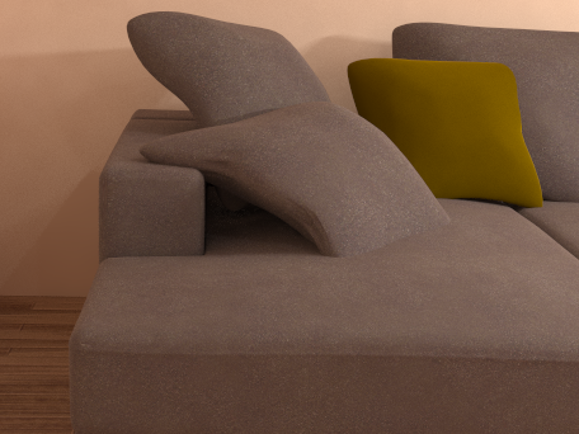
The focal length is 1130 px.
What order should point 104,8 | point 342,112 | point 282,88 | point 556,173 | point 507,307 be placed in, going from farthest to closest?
point 104,8 > point 556,173 > point 282,88 > point 342,112 > point 507,307

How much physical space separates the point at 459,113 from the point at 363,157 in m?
0.72

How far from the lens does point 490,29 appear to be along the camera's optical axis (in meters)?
3.94

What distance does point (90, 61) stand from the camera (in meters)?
4.16

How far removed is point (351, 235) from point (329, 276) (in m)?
0.22

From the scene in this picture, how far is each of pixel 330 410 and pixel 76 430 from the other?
1.69 ft

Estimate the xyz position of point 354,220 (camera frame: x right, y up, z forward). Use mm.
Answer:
(161, -8, 2770)

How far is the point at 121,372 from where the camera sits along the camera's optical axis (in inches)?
87.7

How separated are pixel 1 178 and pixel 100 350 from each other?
85.3 inches

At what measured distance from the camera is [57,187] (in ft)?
13.9

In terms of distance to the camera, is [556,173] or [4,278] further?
[4,278]

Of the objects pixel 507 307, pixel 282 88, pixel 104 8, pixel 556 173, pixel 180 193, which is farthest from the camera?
pixel 104 8

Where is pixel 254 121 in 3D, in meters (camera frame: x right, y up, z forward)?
(-0.09, 0.26, 3.06)

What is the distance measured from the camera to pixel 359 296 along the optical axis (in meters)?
2.43

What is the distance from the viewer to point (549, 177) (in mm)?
3704

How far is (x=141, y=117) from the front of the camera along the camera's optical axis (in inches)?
149

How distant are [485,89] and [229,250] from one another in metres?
1.21

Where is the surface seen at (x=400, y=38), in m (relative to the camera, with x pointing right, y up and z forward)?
(0.39, 0.62, 3.99)

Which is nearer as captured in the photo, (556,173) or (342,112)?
(342,112)

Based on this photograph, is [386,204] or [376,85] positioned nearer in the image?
[386,204]

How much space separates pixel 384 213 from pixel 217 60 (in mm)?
770

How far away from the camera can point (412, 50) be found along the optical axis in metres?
3.94

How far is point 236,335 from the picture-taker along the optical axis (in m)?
2.24
